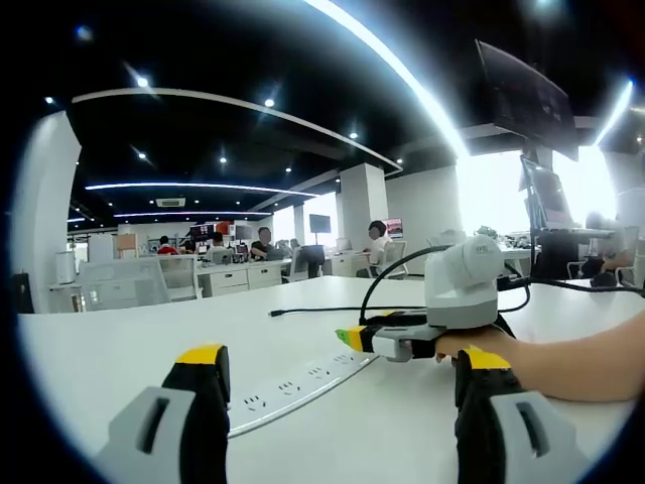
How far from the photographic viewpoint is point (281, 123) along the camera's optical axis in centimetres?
282.0

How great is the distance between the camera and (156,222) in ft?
15.282

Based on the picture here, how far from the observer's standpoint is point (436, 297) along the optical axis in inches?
6.53

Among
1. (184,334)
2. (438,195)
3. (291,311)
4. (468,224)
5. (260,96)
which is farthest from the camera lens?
(438,195)

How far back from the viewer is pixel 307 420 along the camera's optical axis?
140 millimetres

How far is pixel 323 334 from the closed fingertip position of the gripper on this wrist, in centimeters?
24.1

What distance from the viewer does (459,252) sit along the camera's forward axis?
0.154 meters

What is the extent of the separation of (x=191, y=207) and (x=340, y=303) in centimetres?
654.3

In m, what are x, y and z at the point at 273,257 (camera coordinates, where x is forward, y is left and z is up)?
(3.020, 0.946, -0.145)

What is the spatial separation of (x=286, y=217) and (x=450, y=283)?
21.972 feet

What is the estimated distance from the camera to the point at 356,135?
3.406 metres

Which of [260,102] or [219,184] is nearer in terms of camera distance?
[260,102]

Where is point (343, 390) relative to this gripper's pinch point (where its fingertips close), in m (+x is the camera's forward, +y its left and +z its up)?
(0.062, -0.008, -0.099)

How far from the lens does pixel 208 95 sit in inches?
61.72

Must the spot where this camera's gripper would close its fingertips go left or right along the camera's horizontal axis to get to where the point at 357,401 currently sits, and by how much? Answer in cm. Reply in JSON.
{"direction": "right", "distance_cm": 2.1}

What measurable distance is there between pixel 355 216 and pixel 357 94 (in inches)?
103.88

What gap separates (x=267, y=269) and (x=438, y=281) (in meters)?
2.249

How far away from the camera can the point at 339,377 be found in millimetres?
209

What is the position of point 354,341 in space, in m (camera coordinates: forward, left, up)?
(0.232, -0.019, -0.110)

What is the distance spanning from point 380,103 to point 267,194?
13.958 ft

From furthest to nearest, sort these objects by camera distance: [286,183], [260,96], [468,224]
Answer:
[286,183]
[468,224]
[260,96]

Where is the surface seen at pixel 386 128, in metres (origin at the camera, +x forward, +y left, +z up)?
(3.216, -0.839, 2.069)

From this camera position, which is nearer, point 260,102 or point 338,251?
point 260,102

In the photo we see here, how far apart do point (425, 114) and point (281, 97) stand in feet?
7.251

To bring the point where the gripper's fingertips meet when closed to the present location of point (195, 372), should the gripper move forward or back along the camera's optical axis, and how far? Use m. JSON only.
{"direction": "back", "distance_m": 0.050}

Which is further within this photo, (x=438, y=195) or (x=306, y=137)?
(x=438, y=195)

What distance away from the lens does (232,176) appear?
449.0 centimetres
